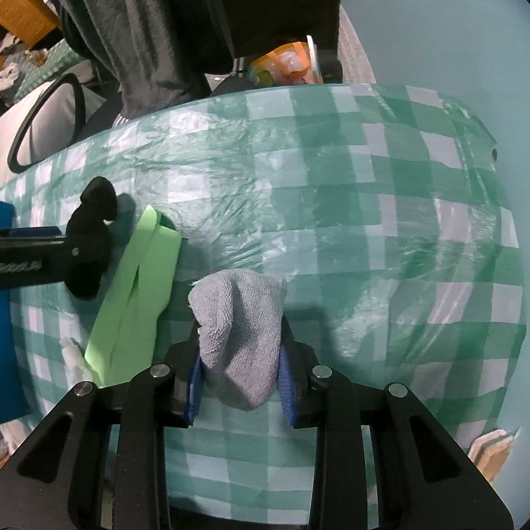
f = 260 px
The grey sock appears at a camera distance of 10.1 centimeters.
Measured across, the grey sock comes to 3.3 centimeters.
